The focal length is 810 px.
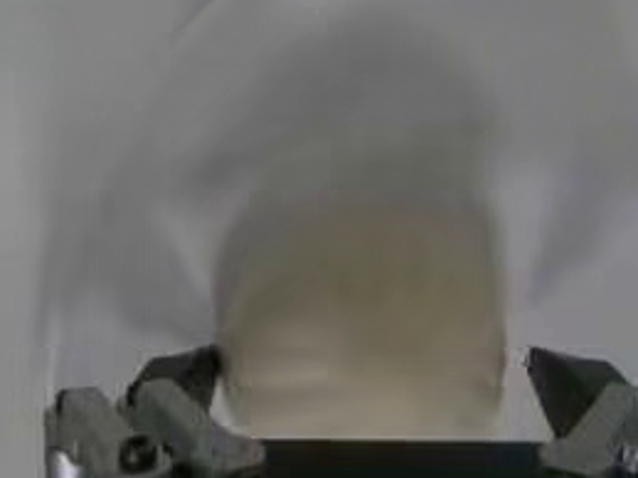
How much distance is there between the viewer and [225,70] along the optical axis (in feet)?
0.723

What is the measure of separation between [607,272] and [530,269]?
0.082 ft

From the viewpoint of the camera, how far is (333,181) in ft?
0.837

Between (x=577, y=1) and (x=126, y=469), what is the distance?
0.178m

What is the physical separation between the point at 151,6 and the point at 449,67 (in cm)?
9.0

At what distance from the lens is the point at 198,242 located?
0.240 m

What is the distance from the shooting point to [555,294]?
9.82 inches

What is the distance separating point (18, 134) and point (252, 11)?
0.079 m

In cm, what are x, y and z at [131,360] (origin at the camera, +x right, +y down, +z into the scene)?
(-5.3, 3.4, 23.4)

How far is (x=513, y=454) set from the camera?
0.163 meters

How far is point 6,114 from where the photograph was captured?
23.5cm

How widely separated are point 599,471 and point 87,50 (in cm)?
17.7

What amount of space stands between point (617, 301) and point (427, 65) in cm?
9.5

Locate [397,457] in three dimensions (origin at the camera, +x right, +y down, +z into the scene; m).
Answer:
(0.016, 0.042, 0.162)

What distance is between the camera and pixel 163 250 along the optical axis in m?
0.231

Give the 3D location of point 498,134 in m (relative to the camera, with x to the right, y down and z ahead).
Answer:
(0.054, -0.032, 0.241)

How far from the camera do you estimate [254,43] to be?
0.219 metres

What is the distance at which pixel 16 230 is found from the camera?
23.8cm
